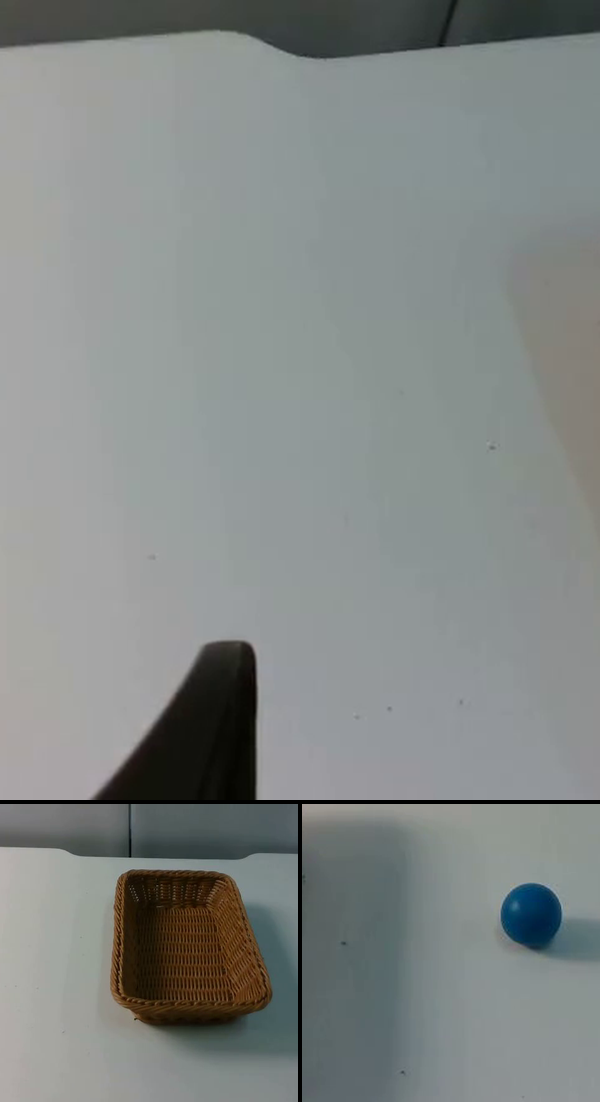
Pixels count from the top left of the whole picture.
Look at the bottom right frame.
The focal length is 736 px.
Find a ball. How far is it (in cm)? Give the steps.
Position in the image: (530, 915)
Edges: (502, 901), (559, 927)
Apparent size = √((559 − 502)² + (927 − 901)²) = 63 px
Actual size ≈ 4.3 cm
Depth = focal length × actual size / apparent size = 736 × 4.3 / 63 = 50.2 cm
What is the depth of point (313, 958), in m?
0.512
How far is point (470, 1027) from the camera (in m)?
0.473
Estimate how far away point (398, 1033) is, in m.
0.470
